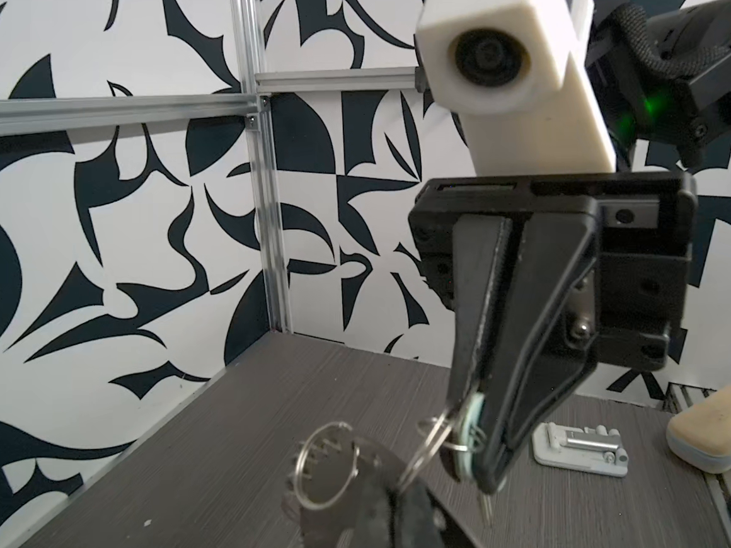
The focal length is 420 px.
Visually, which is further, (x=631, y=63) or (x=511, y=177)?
(x=631, y=63)

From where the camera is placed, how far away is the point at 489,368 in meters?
0.12

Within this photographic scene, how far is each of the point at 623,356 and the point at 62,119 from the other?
1.842 ft

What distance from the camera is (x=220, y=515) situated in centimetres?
49.7

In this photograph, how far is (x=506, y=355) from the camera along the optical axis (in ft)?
0.39

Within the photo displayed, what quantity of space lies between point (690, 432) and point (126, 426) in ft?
2.47

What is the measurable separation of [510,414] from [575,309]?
0.157ft

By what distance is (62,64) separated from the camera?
494mm

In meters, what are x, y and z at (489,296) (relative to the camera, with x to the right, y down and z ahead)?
(0.040, 0.006, 0.132)

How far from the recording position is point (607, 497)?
48.5 cm

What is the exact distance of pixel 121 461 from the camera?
0.58 metres

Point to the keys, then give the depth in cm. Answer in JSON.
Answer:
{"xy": [473, 434], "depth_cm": 11.5}

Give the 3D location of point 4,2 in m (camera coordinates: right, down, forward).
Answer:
(-0.360, -0.254, 0.438)

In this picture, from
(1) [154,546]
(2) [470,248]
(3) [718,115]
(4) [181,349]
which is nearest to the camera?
(2) [470,248]

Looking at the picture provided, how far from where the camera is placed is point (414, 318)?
0.80 m

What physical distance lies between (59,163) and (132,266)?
0.15m

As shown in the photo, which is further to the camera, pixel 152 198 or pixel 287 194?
pixel 287 194

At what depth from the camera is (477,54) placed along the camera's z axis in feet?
0.35
